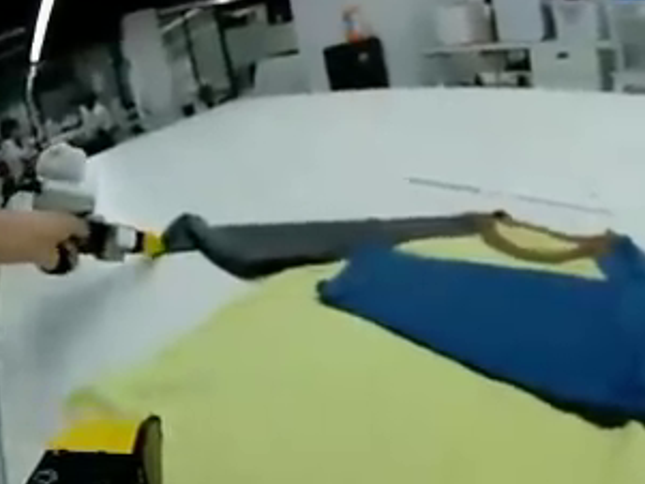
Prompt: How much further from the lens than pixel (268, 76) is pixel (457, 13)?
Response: approximately 0.42 metres

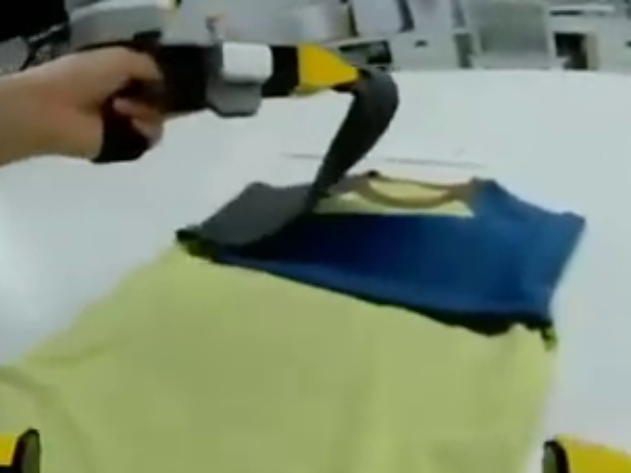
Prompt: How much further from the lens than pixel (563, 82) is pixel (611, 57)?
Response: approximately 0.95 metres

